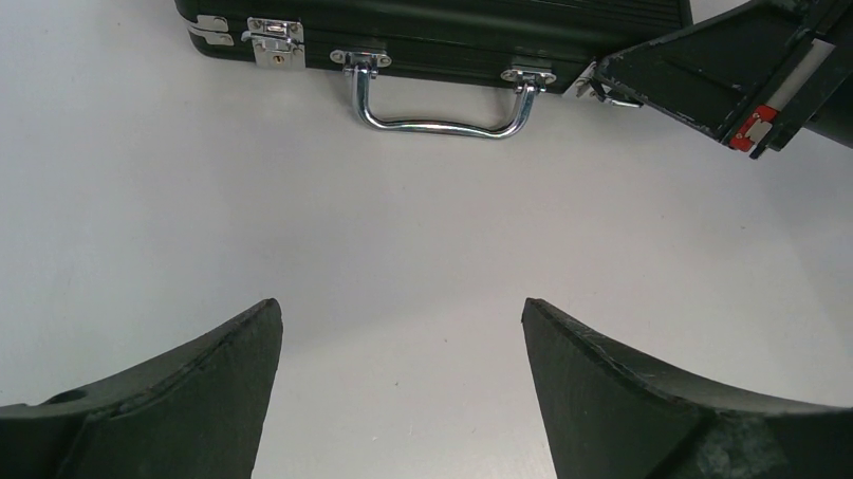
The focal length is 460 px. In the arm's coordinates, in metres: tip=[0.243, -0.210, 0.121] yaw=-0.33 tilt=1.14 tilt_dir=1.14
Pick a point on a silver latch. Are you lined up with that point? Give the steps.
Silver latch: at (274, 44)
Where the gripper would land if lowered straight down: (363, 335)
Error right in the image ≈ -0.056 m
Error up in the image ≈ 0.154 m
Image right, in the arm's axes = (cos(yaw), sin(yaw)) = (cos(-0.33), sin(-0.33)) = (0.946, -0.324)
Image up, in the arm's axes = (-sin(yaw), cos(yaw)) = (0.324, 0.946)
Move = error right × image right + error up × image up = -0.056 × (0.946, -0.324) + 0.154 × (0.324, 0.946) = (-0.003, 0.164) m
Target = tip + move = (0.243, -0.210) + (-0.003, 0.164) = (0.240, -0.046) m
Length of the move = √((-0.003)² + 0.164²) = 0.164 m
Lined up (within 0.02 m)? 0.164 ≥ 0.02, so no
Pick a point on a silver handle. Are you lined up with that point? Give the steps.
Silver handle: at (439, 127)
Where the gripper would land if lowered straight down: (363, 335)
Error right in the image ≈ 0.046 m
Error up in the image ≈ 0.131 m
Image right, in the arm's axes = (cos(yaw), sin(yaw)) = (cos(-0.33), sin(-0.33)) = (0.946, -0.324)
Image up, in the arm's axes = (-sin(yaw), cos(yaw)) = (0.324, 0.946)
Move = error right × image right + error up × image up = 0.046 × (0.946, -0.324) + 0.131 × (0.324, 0.946) = (0.086, 0.109) m
Target = tip + move = (0.243, -0.210) + (0.086, 0.109) = (0.329, -0.101) m
Length of the move = √(0.086² + 0.109²) = 0.139 m
Lined up (within 0.02 m)? 0.139 ≥ 0.02, so no
